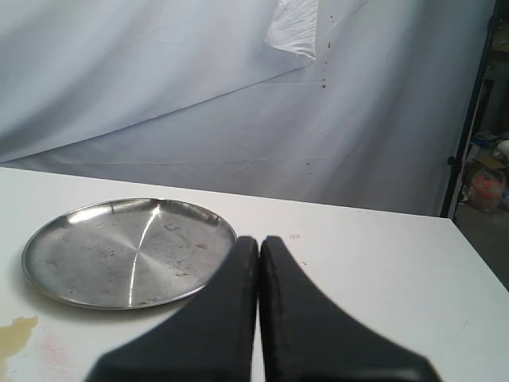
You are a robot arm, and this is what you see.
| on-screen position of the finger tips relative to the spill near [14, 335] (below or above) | Above. |
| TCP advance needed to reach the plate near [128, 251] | 36 centimetres. |
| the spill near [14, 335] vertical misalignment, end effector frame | 20 centimetres down. |
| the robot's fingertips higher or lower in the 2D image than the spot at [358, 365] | Higher. |
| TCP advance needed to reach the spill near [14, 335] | 20 centimetres. |
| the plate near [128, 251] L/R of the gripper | Left. |
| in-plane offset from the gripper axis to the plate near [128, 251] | 16 centimetres to the left, 20 centimetres down. |
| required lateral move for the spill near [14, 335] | Left. |
